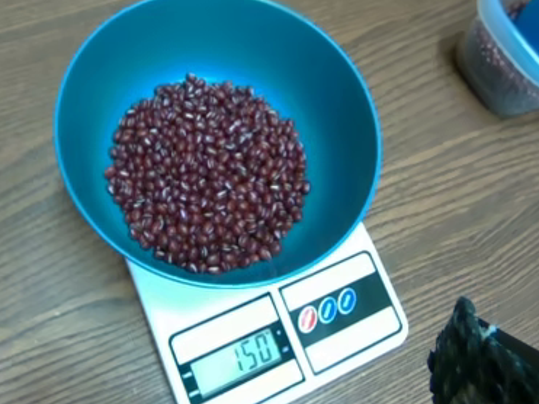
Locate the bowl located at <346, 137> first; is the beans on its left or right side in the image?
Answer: Left
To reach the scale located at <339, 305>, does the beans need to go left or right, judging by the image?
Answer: Right
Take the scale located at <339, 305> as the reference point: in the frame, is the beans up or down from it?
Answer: Up
